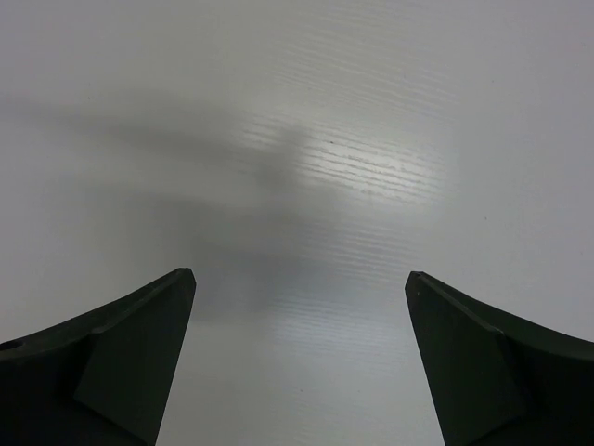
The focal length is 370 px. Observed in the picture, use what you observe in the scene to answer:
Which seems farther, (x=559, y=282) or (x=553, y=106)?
(x=559, y=282)

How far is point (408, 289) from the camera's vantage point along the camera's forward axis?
14.9 centimetres

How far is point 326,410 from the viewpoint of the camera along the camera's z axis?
264 millimetres

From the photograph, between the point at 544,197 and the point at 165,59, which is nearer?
the point at 165,59

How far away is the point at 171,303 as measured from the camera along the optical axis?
125 mm

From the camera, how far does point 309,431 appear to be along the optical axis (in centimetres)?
26.6

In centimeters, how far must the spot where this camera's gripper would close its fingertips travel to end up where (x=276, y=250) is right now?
9.3

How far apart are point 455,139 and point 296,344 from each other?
0.172 m

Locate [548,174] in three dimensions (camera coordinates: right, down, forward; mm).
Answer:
(162, -35, 239)

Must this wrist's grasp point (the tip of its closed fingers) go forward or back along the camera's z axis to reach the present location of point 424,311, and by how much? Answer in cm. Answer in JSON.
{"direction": "back", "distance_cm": 2.1}

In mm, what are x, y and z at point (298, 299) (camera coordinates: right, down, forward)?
(-4, 49, 247)

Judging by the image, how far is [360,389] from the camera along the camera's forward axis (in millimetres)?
262

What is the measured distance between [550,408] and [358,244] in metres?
0.180

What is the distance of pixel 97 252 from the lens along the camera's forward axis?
23.4cm

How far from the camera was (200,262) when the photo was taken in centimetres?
23.9

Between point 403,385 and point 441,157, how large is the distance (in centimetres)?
16.2

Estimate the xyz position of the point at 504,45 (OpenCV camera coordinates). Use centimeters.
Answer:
(12.4, -11.3, 22.3)

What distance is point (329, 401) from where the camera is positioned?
262 mm

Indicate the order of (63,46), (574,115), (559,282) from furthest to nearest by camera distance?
1. (559,282)
2. (574,115)
3. (63,46)

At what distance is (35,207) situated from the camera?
8.94 inches

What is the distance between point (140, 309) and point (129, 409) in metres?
0.026

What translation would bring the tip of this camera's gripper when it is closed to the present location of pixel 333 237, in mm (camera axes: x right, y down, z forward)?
(22, -15, 91)

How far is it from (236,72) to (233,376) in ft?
0.659

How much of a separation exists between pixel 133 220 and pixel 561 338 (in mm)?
227

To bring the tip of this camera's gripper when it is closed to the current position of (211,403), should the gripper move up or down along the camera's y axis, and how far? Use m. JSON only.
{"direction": "down", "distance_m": 0.104}

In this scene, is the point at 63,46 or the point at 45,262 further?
the point at 45,262

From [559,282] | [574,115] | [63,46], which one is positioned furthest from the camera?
[559,282]
